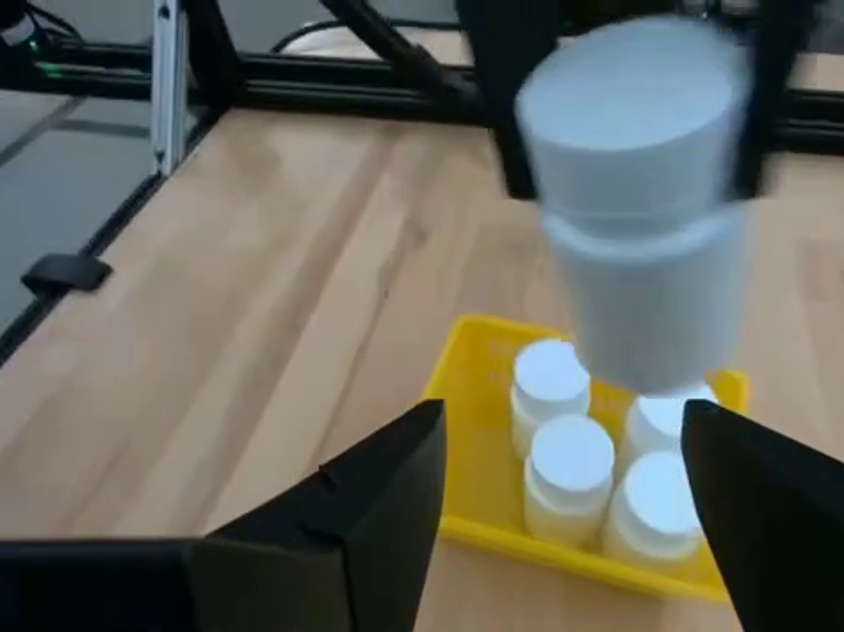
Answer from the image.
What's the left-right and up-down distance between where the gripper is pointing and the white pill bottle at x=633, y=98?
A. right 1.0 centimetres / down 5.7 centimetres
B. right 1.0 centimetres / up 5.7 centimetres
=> B. right 1.0 centimetres / up 5.7 centimetres
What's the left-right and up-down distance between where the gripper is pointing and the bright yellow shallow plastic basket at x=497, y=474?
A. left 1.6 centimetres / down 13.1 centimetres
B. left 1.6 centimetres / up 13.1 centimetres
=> A. left 1.6 centimetres / down 13.1 centimetres
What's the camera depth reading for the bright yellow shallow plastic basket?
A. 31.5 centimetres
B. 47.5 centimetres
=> A. 31.5 centimetres
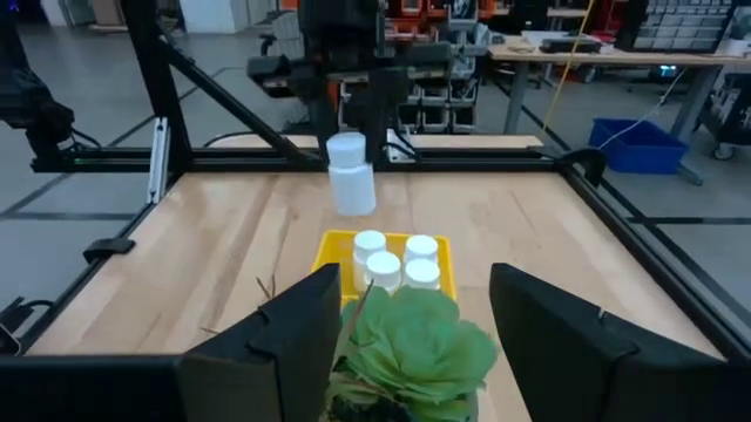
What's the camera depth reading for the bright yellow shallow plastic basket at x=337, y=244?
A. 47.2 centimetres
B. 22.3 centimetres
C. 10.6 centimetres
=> A. 47.2 centimetres
